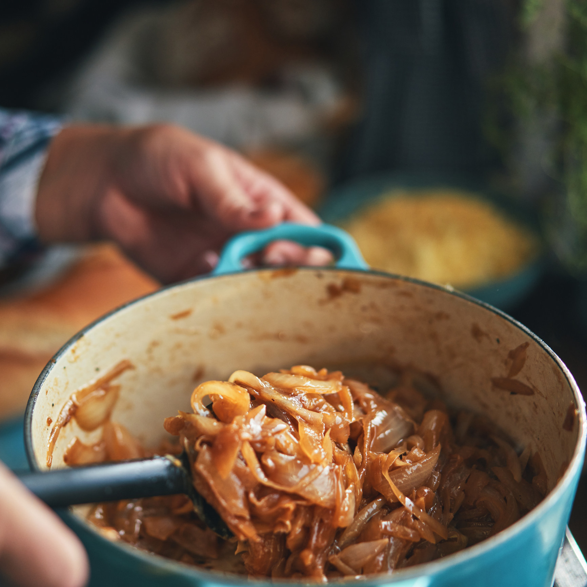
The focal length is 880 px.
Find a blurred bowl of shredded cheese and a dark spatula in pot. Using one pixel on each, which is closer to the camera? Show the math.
Blurred bowl of shredded cheese: pixel (443, 238), depth ≈ 79.8 cm
Dark spatula in pot: pixel (122, 485), depth ≈ 34.1 cm
Compare the depths: 34.1 < 79.8
Closer: dark spatula in pot
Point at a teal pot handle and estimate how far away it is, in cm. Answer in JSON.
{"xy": [296, 235], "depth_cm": 49.1}
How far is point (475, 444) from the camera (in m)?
0.418
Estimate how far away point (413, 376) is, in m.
0.451
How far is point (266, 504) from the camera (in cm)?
36.0
